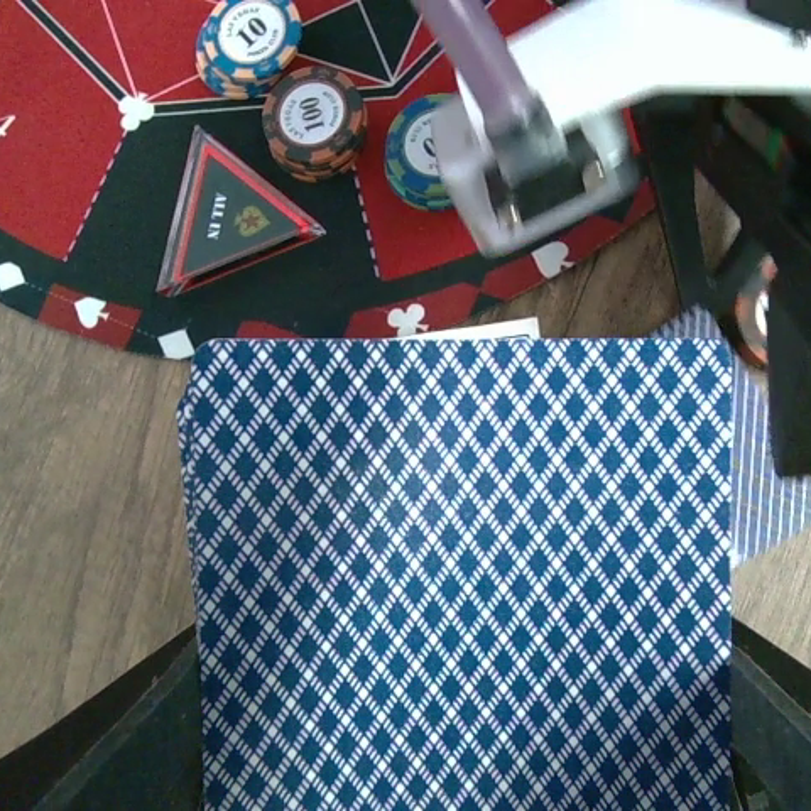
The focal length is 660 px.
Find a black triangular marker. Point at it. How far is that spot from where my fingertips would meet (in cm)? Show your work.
Where the fingertips would meet: at (469, 652), depth ≈ 9.5 cm
Black triangular marker: at (234, 220), depth ≈ 26.3 cm
Ahead = object depth - fingertip depth = 26.3 - 9.5 = 16.8 cm
Right of the fingertips ≈ -9.3 cm
Down from the fingertips ≈ -11.1 cm
Straight-line distance = √(ahead² + right² + down²) = √(16.8² + (-9.3)² + (-11.1)²) = 22.2 cm
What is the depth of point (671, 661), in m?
0.075
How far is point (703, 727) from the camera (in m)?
0.075
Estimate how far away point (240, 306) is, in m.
0.263
